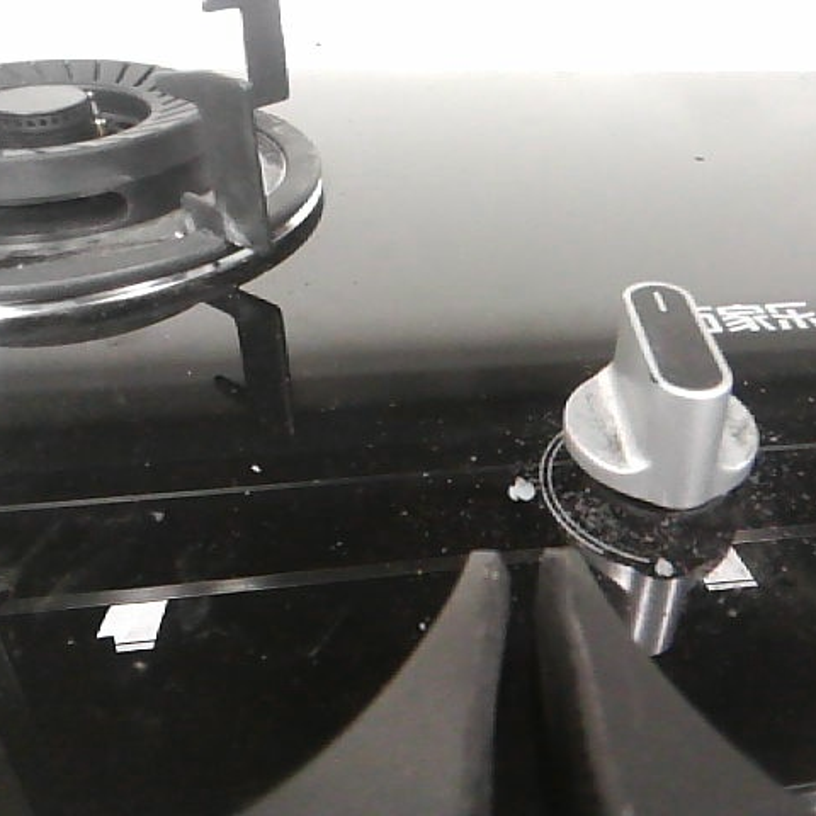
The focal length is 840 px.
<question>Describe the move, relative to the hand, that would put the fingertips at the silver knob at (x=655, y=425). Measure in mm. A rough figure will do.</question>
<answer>28 mm right, then 2 mm up, then 58 mm forward</answer>
